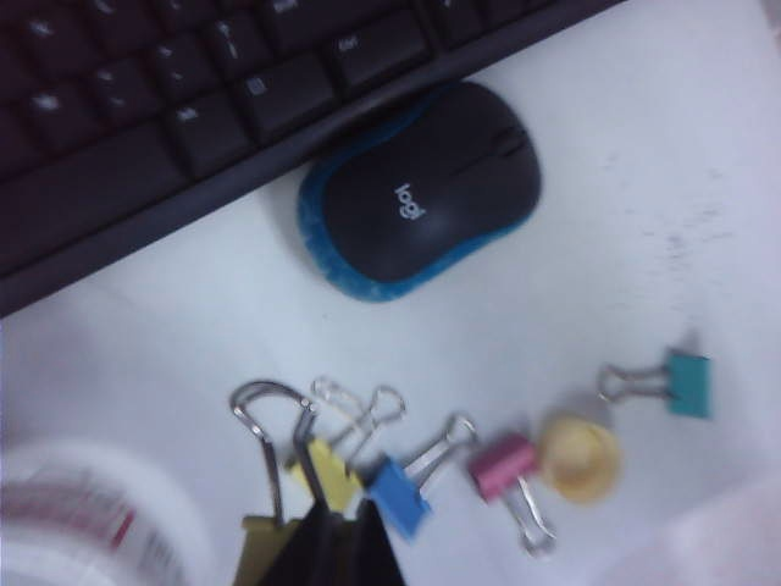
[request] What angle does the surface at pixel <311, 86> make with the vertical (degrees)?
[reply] 84°
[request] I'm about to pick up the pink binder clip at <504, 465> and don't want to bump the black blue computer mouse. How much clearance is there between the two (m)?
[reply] 0.073 m
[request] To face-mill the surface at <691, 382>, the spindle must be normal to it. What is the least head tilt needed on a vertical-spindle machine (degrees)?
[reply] 53°
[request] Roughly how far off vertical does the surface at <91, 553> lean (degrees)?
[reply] 4°
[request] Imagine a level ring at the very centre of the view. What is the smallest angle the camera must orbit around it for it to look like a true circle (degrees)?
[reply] 14°
